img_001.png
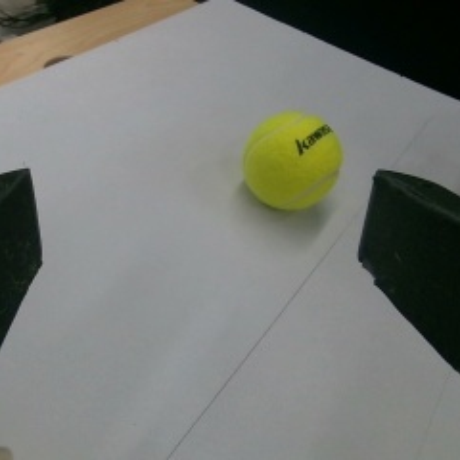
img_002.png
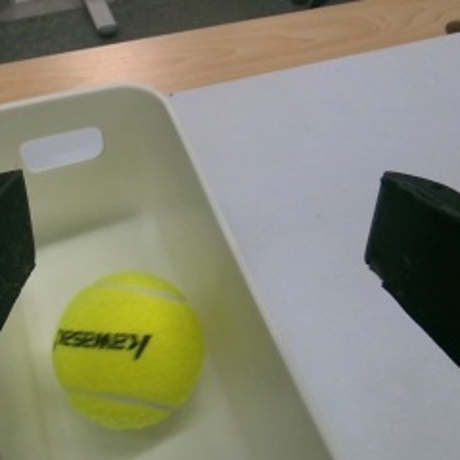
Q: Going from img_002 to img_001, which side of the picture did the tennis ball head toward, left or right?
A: Right
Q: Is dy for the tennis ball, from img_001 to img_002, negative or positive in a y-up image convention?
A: Negative
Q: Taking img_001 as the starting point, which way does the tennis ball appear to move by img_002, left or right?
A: Left
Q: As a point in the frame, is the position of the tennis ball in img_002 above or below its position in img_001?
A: Below
